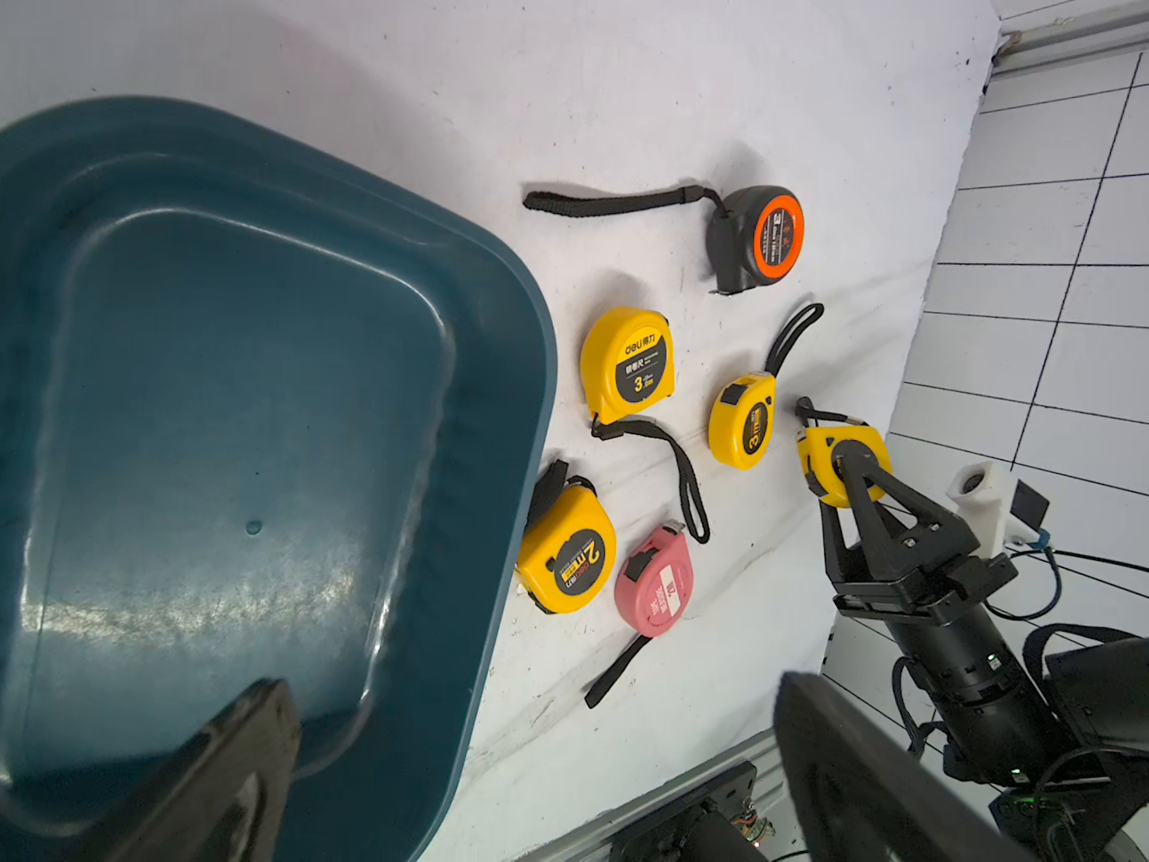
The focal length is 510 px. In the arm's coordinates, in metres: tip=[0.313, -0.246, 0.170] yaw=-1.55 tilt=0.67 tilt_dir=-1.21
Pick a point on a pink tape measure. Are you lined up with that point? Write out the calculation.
Pink tape measure: pixel (656, 580)
Going straight down, the gripper lands at: (301, 458)
Offset right in the picture ~ 0.207 m
Offset up in the picture ~ -0.118 m
Picture right, in the arm's axes = (cos(yaw), sin(yaw)) = (cos(-1.55), sin(-1.55)) = (0.021, -1.000)
Picture up, in the arm's axes = (-sin(yaw), cos(yaw)) = (1.000, 0.021)
Move = offset right * picture right + offset up * picture up = 0.207 * (0.021, -1.000) + (-0.118) * (1.000, 0.021) = (-0.114, -0.209) m
Goal = tip + move = (0.313, -0.246) + (-0.114, -0.209) = (0.199, -0.455) m
Distance to move = sqrt((-0.114)**2 + (-0.209)**2) = 0.238 m
Lined up (within 0.02 m)? 0.238 >= 0.02, so no
